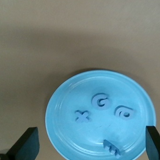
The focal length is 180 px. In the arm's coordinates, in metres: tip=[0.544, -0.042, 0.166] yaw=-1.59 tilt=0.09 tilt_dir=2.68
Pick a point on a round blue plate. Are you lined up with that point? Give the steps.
Round blue plate: pixel (58, 134)
Spot straight below the gripper: (100, 79)
Error right in the picture ≈ -0.080 m
Error up in the picture ≈ -0.105 m
Picture right, in the arm's axes = (cos(yaw), sin(yaw)) = (cos(-1.59), sin(-1.59)) = (-0.019, -1.000)
Picture up, in the arm's axes = (-sin(yaw), cos(yaw)) = (1.000, -0.019)
Move = error right × picture right + error up × picture up = -0.080 × (-0.019, -1.000) + (-0.105) × (1.000, -0.019) = (-0.103, 0.082) m
Target = tip + move = (0.544, -0.042) + (-0.103, 0.082) = (0.441, 0.040) m
Distance to move = √((-0.103)² + 0.082²) = 0.132 m
Lined up (within 0.02 m)? 0.132 ≥ 0.02, so no
